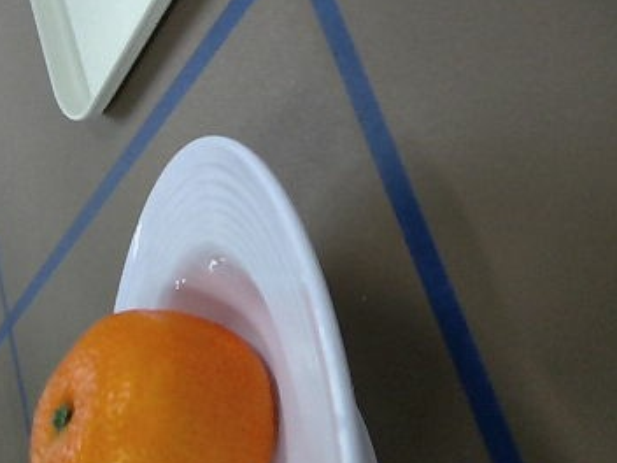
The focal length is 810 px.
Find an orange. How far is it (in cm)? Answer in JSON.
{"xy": [155, 420], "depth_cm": 18.9}
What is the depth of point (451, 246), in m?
0.220
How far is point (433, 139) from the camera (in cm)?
22.3
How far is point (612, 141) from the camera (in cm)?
17.9
